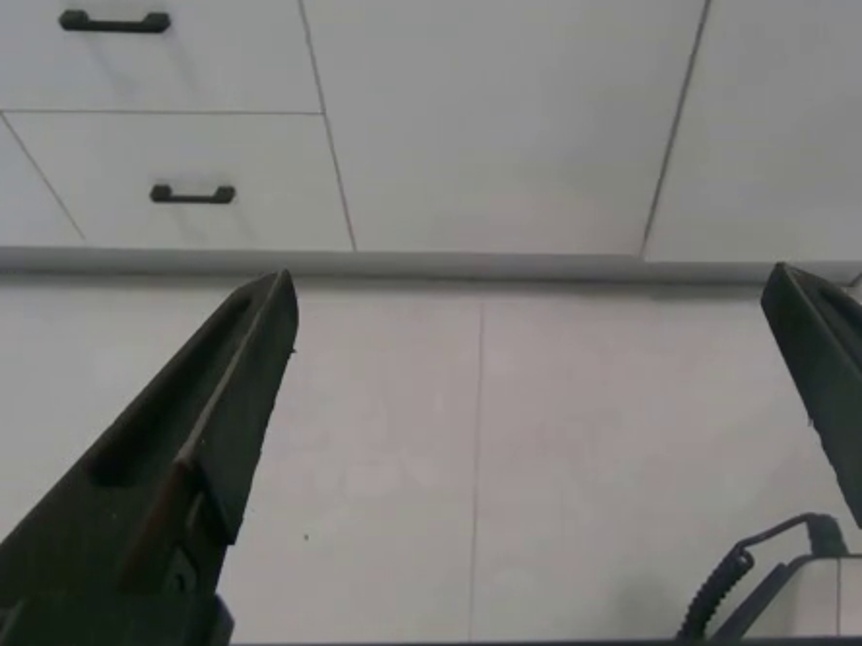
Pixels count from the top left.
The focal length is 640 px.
the drawers observed depth (mm): 722
the drawers length estimate (mm): 350
